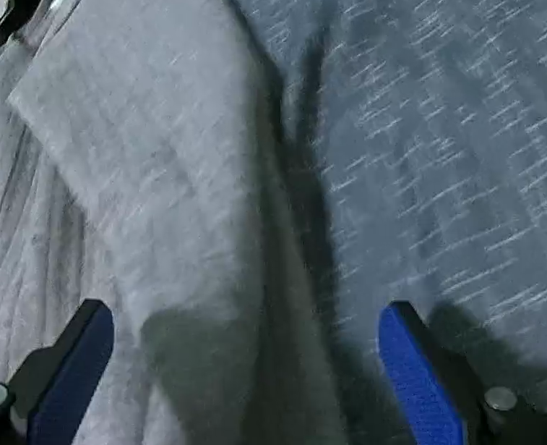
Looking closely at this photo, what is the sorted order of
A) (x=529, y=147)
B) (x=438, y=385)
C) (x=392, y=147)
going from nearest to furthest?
(x=438, y=385) → (x=529, y=147) → (x=392, y=147)

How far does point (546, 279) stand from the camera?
4.51 inches

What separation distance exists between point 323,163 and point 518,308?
0.318 ft

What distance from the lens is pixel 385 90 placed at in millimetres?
171

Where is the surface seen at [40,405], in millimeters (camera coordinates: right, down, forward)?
(-43, 36, 70)

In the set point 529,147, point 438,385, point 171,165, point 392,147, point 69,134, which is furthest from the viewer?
point 69,134

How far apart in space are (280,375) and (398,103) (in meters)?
0.112

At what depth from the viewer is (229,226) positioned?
0.530 feet

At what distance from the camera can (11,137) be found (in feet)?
0.998

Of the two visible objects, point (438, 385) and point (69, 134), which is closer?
point (438, 385)

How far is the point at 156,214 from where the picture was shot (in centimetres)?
17.7

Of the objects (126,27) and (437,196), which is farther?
(126,27)

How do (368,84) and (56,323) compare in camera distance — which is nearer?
(368,84)

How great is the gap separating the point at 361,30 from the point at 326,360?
0.468ft

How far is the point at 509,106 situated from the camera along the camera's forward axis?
5.44 inches

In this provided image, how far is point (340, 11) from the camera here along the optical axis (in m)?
0.196

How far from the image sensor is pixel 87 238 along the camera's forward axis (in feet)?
0.761

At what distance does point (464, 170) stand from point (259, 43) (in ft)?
0.438

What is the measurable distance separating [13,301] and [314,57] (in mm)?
210

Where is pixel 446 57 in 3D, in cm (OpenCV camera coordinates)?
(7.1, -6.5, 16.0)

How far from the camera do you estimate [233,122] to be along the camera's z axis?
18.5cm

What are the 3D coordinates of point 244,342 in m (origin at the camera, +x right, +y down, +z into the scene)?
(-0.009, 0.040, 0.142)

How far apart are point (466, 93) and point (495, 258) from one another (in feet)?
0.209
